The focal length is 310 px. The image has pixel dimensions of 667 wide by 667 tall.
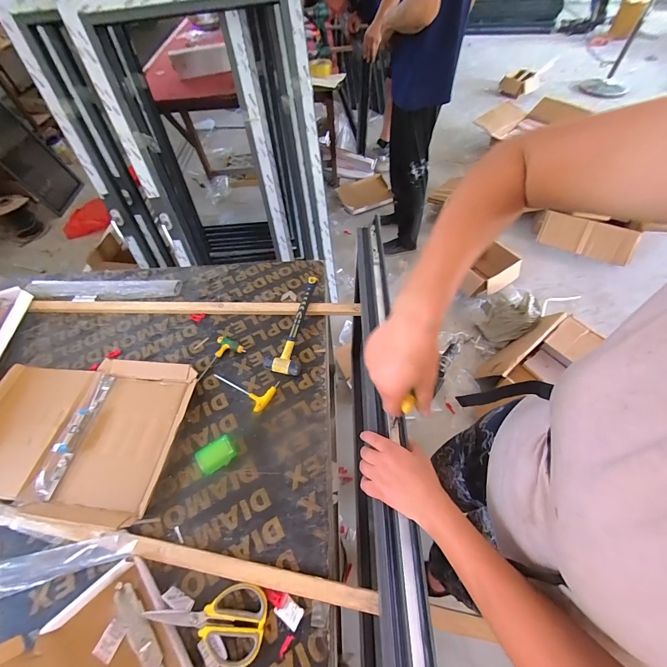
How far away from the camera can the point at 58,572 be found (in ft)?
1.595

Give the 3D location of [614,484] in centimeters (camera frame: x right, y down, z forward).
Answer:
(20.2, 10.9, 22.3)

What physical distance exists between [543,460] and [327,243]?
4.533ft

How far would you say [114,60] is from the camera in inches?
46.62

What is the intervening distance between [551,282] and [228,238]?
2.227 meters

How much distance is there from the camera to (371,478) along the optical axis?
485 millimetres

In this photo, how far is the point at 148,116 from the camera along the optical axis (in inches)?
59.12

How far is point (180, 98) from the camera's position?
6.356ft

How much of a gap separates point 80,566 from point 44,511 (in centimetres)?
11.8

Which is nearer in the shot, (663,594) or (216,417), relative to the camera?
(663,594)

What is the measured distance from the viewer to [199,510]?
537 mm

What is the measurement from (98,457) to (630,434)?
0.779 m

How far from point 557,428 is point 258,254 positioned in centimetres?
210.3

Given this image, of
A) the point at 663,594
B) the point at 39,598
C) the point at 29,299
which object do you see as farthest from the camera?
the point at 29,299

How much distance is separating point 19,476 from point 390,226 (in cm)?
218.2

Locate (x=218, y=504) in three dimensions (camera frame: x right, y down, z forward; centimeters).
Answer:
(-20.1, 30.0, 54.3)

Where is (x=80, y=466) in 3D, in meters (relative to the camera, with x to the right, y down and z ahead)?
(-0.479, 0.253, 0.587)

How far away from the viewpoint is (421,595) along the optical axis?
1.367 feet

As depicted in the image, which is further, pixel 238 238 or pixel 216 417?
pixel 238 238

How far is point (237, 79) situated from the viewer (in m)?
1.212

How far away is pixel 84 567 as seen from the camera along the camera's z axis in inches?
19.32

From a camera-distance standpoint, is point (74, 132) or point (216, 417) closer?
point (216, 417)

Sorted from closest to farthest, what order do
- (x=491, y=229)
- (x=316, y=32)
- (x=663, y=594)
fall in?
(x=663, y=594)
(x=491, y=229)
(x=316, y=32)
